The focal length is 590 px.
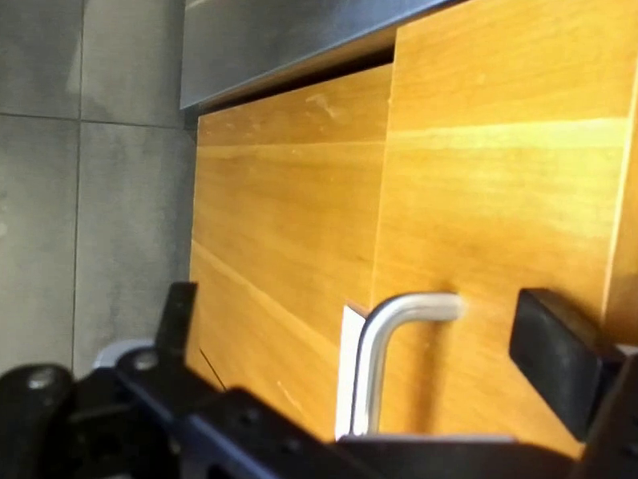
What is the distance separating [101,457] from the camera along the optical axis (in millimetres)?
109

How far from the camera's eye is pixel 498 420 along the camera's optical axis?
183 millimetres

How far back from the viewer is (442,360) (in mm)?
208

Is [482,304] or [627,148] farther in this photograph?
[482,304]

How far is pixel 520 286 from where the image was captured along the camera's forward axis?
0.18m

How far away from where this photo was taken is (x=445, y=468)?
9.3 centimetres

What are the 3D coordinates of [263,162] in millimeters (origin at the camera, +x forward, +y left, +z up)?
(514, 49, 68)

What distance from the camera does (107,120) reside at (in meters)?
0.84

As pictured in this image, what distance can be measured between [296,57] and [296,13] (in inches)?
1.17

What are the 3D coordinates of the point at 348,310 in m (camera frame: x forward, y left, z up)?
(0.350, -0.017, -0.042)

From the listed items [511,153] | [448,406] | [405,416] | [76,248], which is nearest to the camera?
[511,153]

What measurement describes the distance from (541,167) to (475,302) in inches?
1.87

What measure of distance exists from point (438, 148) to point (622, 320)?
89 millimetres

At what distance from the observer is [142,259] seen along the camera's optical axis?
0.89 metres

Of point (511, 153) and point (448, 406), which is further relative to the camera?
point (448, 406)

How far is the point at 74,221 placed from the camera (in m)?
0.85

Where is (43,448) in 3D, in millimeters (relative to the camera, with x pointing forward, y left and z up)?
(85, 42, -32)

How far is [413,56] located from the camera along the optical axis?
0.772ft

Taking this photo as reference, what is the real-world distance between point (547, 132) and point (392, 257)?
0.09 metres

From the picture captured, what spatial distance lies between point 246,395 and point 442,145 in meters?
0.14

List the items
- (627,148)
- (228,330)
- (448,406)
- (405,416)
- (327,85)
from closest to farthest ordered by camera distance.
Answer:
(627,148), (448,406), (405,416), (327,85), (228,330)

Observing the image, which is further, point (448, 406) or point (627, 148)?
point (448, 406)

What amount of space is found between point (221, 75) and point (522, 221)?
45.6 cm
